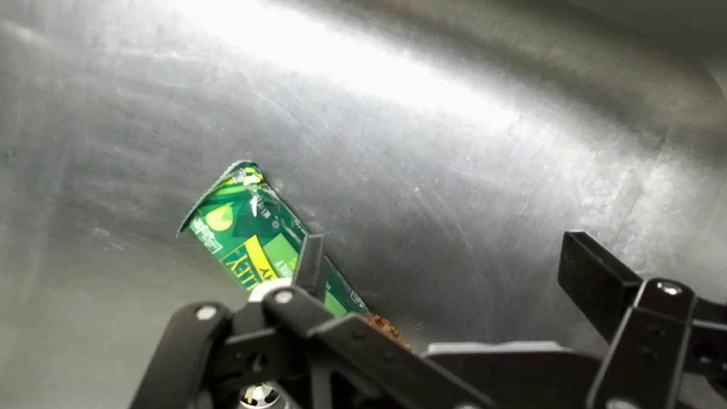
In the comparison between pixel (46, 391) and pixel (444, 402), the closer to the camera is pixel (444, 402).
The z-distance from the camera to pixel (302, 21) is 21 centimeters.
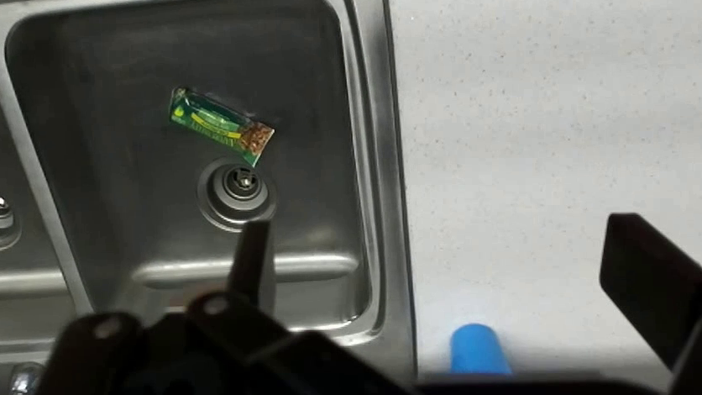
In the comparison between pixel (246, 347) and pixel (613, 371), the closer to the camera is pixel (246, 347).
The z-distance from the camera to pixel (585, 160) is 65 centimeters.
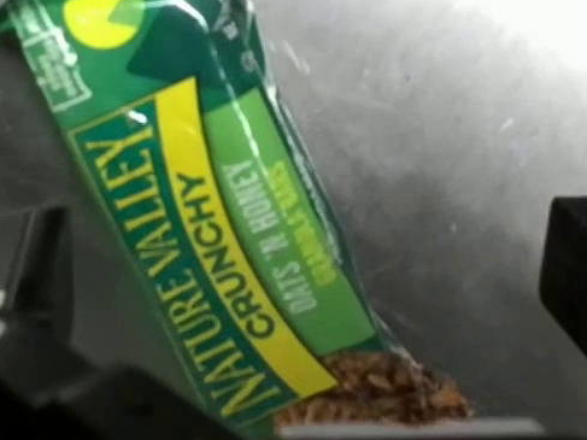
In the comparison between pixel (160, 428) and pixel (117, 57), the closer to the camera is pixel (160, 428).
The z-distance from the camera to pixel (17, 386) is 10 centimeters.
